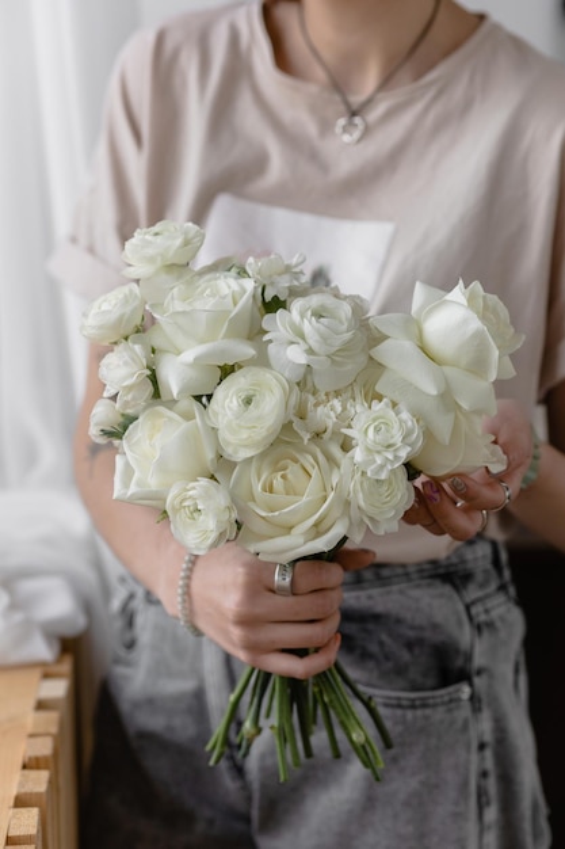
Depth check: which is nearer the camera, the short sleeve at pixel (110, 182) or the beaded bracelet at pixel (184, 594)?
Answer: the beaded bracelet
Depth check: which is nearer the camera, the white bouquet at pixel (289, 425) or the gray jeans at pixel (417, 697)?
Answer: the white bouquet
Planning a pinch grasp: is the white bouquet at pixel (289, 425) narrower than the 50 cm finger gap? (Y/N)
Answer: Y
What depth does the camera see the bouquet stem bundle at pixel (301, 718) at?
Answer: approx. 118.1 cm
